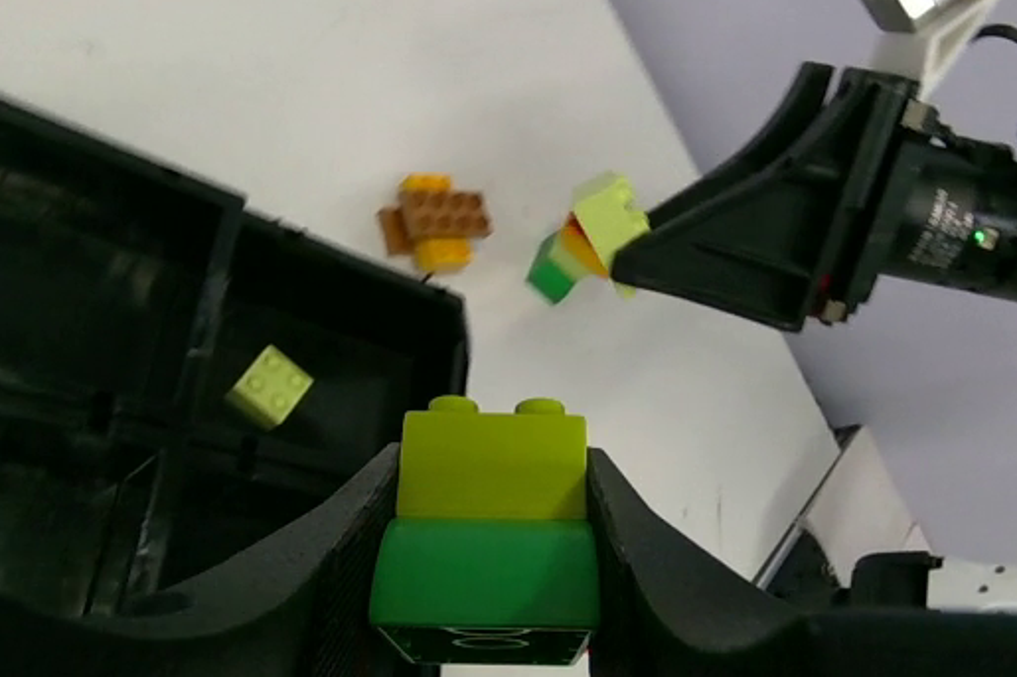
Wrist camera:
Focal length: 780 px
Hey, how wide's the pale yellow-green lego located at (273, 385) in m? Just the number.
0.03
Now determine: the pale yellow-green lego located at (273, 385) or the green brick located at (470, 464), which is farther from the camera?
pale yellow-green lego
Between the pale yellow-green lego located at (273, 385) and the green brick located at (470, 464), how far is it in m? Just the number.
0.32
